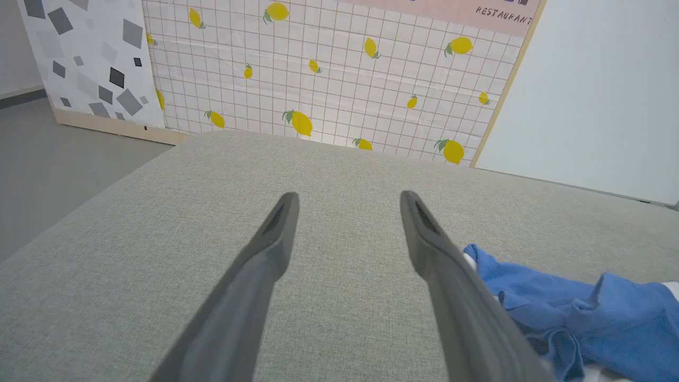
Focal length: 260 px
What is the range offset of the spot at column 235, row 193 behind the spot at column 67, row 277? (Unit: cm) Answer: 11.2 cm
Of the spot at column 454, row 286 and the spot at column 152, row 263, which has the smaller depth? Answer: the spot at column 454, row 286
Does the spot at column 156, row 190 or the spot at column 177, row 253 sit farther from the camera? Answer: the spot at column 156, row 190
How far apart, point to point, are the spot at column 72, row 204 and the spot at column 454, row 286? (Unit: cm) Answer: 111.0 cm
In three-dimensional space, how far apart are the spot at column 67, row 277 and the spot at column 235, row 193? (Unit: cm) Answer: 16.4 cm
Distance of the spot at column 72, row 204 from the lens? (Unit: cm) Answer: 76.7 cm
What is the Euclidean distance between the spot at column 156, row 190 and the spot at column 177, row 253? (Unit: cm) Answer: 11.9 cm
